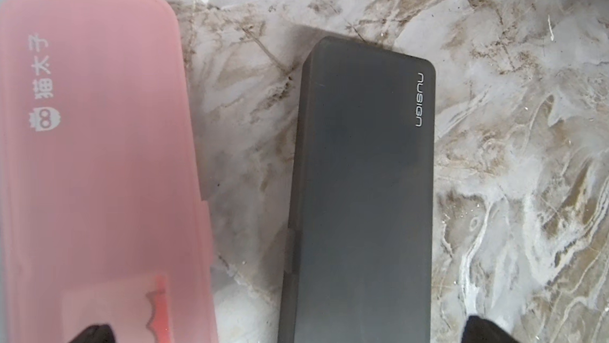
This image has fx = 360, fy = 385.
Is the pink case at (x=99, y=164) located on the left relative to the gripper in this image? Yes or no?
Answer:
Yes
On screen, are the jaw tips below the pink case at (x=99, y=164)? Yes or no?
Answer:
Yes
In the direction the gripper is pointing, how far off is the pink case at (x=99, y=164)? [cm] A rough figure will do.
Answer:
6
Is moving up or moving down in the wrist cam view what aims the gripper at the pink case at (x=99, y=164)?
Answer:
up
